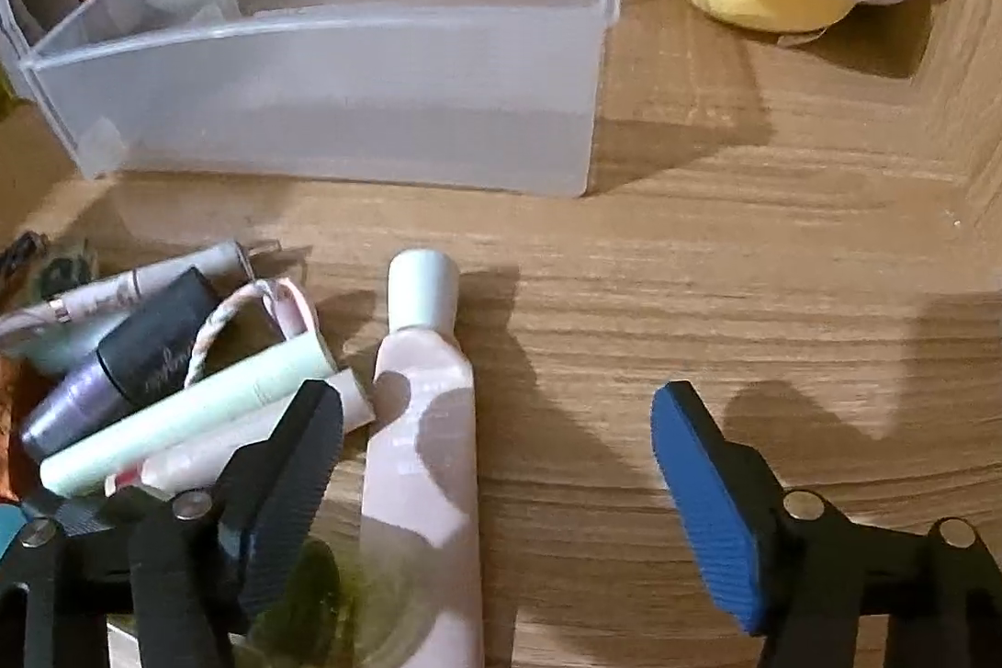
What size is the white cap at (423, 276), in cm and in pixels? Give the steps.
True size: about 2.3 cm
Opposite edges: (420, 326), (425, 249)
Apparent size = sqrt((425 - 420)^2 + (326 - 249)^2) = 77 px
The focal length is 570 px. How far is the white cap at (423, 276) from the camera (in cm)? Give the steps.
Depth = focal length * true size / apparent size = 570 * 2.3 / 77 = 17.0 cm
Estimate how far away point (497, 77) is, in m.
0.166
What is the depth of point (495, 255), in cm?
19.0
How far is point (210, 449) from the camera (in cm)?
13.0
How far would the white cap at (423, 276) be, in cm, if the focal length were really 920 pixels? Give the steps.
Depth = focal length * true size / apparent size = 920 * 2.3 / 77 = 27.5 cm
